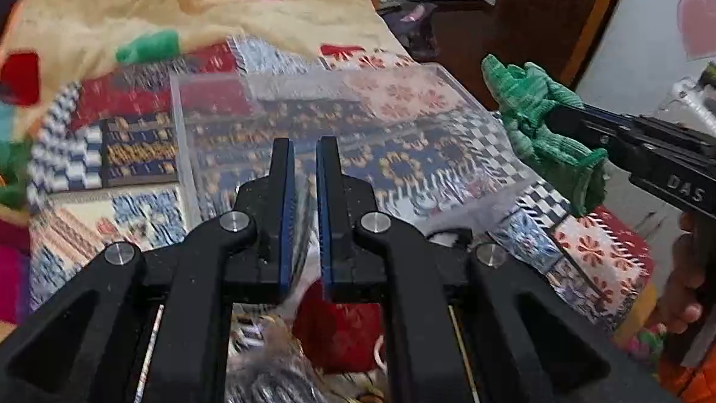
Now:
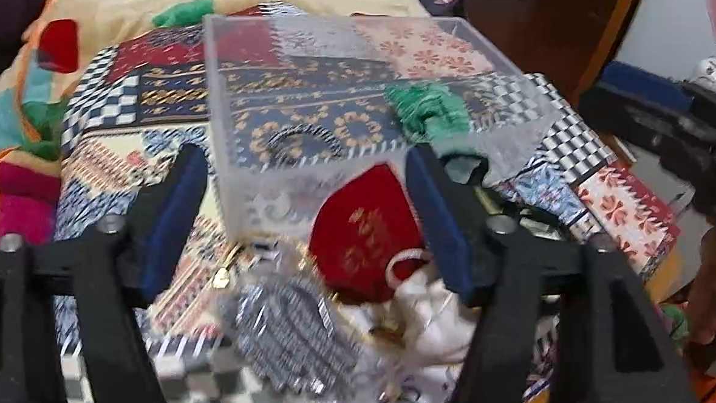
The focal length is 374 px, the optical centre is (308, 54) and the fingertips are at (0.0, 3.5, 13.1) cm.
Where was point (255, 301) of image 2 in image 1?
[246, 385]
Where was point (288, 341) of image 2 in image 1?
out of view
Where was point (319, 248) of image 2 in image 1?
[304, 333]
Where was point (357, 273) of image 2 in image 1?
[345, 354]
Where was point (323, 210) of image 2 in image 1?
[308, 294]
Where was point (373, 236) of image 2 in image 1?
[359, 319]
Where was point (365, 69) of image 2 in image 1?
[337, 111]
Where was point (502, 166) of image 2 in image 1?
[481, 218]
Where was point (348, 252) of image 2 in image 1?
[335, 336]
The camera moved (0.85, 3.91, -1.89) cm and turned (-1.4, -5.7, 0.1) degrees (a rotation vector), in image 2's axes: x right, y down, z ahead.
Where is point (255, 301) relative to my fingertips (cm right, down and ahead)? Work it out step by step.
Match in image 1: (246, 385)
Lens distortion: too large to triangulate
Estimated depth: about 15.4 cm
Right of the camera: about -2.6 cm
Down from the camera: about 12.2 cm
Offset = (right, down, depth) - fingertips = (-2.6, 12.2, 15.4) - (0.0, 3.5, 13.1) = (-2.6, 8.7, 2.3) cm
If I closed now, would that point be between the fingertips? no
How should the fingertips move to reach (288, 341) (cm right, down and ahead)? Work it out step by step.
Match in image 1: out of view, so can't triangulate
Estimated depth: about 13.8 cm
Right of the camera: about -0.9 cm
Down from the camera: about 13.5 cm
Offset = (right, down, depth) - fingertips = (-0.9, 13.5, 13.8) - (0.0, 3.5, 13.1) = (-0.9, 10.0, 0.7) cm
If I closed now, would that point be between the fingertips? no
